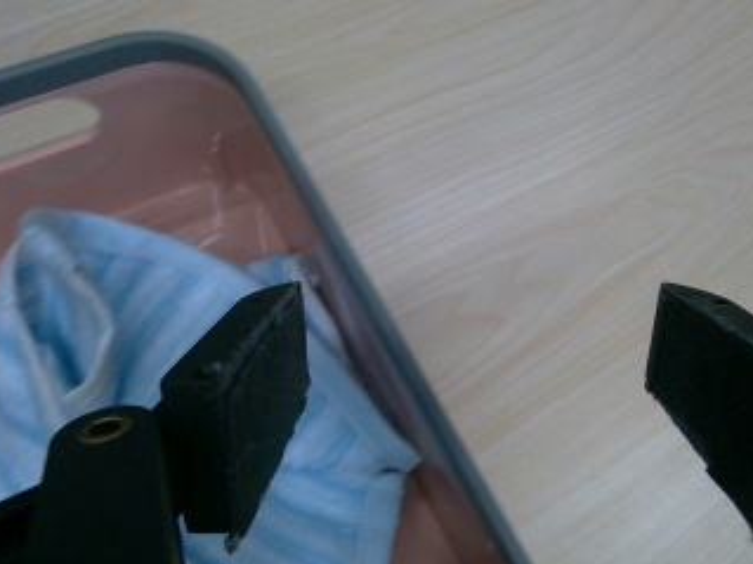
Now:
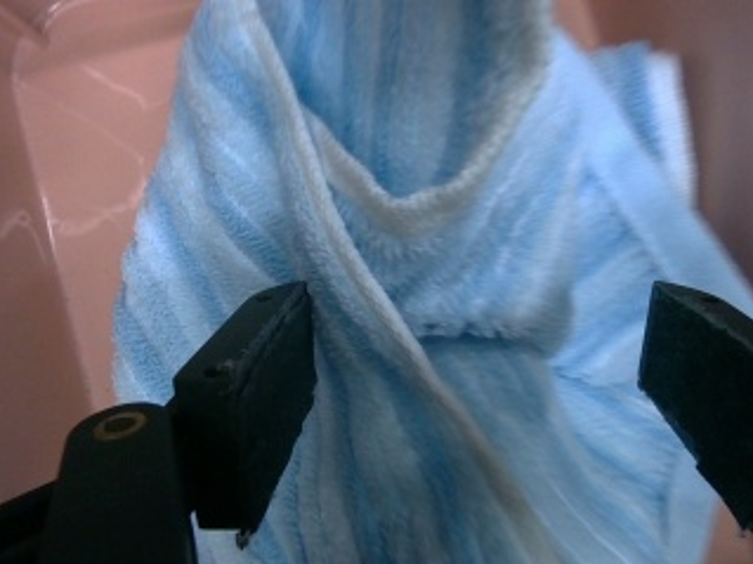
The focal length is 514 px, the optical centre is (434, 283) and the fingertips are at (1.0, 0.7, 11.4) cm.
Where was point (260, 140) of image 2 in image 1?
[20, 373]
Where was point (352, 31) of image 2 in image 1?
[72, 308]
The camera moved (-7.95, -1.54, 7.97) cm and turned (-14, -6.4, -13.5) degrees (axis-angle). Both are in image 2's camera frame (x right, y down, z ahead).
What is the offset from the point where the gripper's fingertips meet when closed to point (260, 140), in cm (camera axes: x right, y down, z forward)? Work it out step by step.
Same point in image 1: (20, 373)
Lens distortion: small
With the camera's turn undone = (20, 373) rotated by (14, 6.4, 13.5) degrees = (109, 160)
Shift in x = 109 - 260 = -151 px
Pixels from centre = 109 - 434 = -325 px
Depth = (focal length × move right - pixels from centre × move ahead) / shift = (514 × (-7.95) - (-325) × 7.97) / (-151) = (-4086.3 - (-2590.25)) / (-151) = -1496.05 / (-151) = 9.9 cm
Right of the camera = (x - centre x) × depth / focal length = (260 - 434) × 9.9 / 514 = -3.4 cm
Down from the camera = (y - centre y) × depth / focal length = (140 - 283) × 9.9 / 514 = -2.8 cm
Offset = (right, down, depth) - fingertips = (-3.4, -2.8, 9.9) - (1.0, 0.7, 11.4) = (-4.4, -3.5, -1.5) cm
Would the fingertips close on that exact spot? no
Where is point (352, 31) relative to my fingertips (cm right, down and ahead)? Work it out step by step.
Same point in image 1: (72, 308)
Lens distortion: small
With the camera's turn undone = (72, 308) rotated by (14, 6.4, 13.5) degrees = (159, 108)
Shift in x = 159 - 352 = -193 px
Pixels from centre = 159 - 434 = -275 px
Depth = (focal length × move right - pixels from centre × move ahead) / shift = (514 × (-7.95) - (-275) × 7.97) / (-193) = (-4086.3 - (-2191.75)) / (-193) = -1894.55 / (-193) = 9.8 cm
Right of the camera = (x - centre x) × depth / focal length = (352 - 434) × 9.8 / 514 = -1.6 cm
Down from the camera = (y - centre y) × depth / focal length = (31 - 283) × 9.8 / 514 = -4.8 cm
Offset = (right, down, depth) - fingertips = (-1.6, -4.8, 9.8) - (1.0, 0.7, 11.4) = (-2.6, -5.5, -1.6) cm
Would the fingertips close on that exact spot? no
